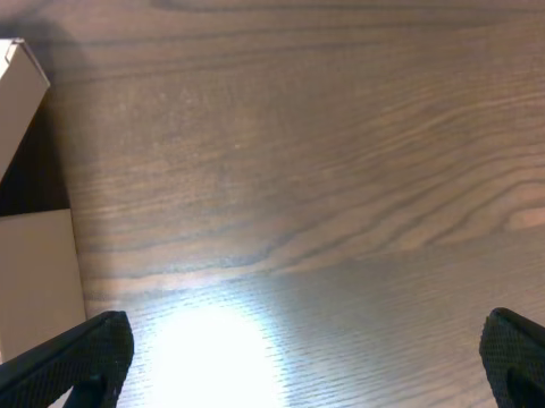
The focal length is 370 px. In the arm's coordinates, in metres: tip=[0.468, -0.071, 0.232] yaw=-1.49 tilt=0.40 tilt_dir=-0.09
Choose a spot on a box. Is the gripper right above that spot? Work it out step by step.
Box: at (28, 307)
Where the gripper would land: (286, 231)
Gap right in the image ≈ -0.185 m
Gap up in the image ≈ -0.047 m
Image right, in the arm's axes = (cos(yaw), sin(yaw)) = (cos(-1.49), sin(-1.49)) = (0.081, -0.997)
Image up, in the arm's axes = (-sin(yaw), cos(yaw)) = (0.997, 0.081)
Move = gap right * image right + gap up * image up = -0.185 * (0.081, -0.997) + (-0.047) * (0.997, 0.081) = (-0.062, 0.181) m
New position = tip + move = (0.468, -0.071) + (-0.062, 0.181) = (0.406, 0.110) m
Length of the move = sqrt((-0.062)^2 + 0.181^2) = 0.191 m
Lined up (within 0.02 m)? 0.191 >= 0.02, so no
